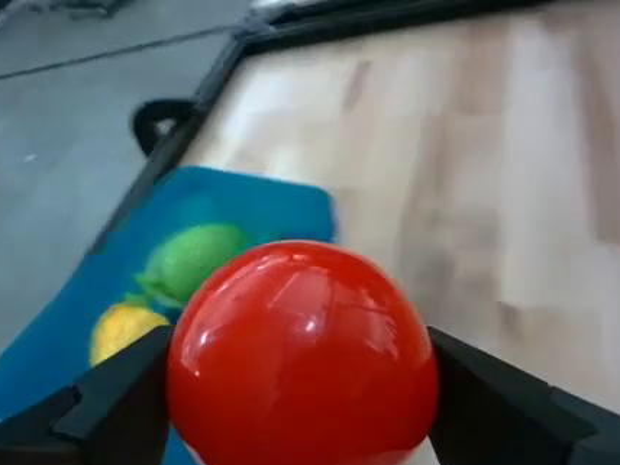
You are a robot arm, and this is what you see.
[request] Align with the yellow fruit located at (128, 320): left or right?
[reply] Left, I think.
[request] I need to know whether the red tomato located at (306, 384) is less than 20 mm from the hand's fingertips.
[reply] No
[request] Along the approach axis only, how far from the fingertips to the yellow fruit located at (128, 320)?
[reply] About 15 cm, forward only.
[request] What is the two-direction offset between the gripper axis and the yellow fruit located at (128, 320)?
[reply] It's 8 cm left and 7 cm down.
